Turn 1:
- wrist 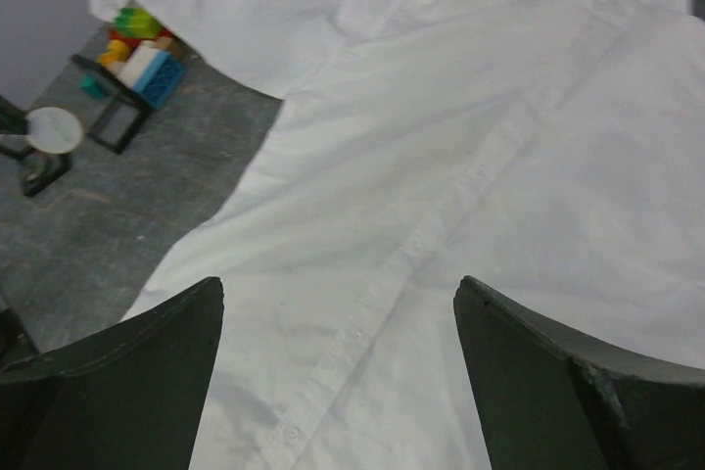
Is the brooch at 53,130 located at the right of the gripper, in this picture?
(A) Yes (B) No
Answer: B
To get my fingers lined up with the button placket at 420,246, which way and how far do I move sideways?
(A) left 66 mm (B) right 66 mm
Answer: B
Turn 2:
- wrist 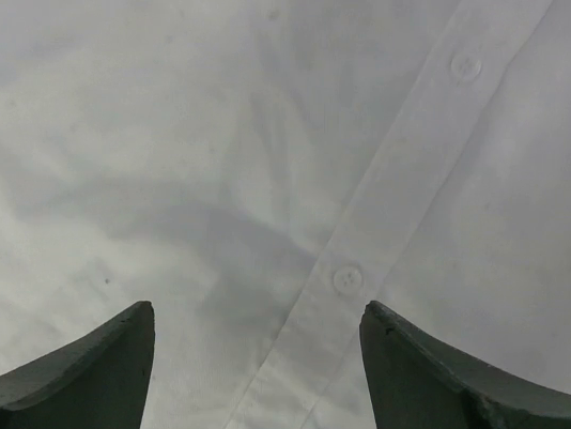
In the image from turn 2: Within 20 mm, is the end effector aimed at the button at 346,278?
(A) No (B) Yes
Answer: A
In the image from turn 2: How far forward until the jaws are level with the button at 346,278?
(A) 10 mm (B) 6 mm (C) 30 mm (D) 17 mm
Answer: C
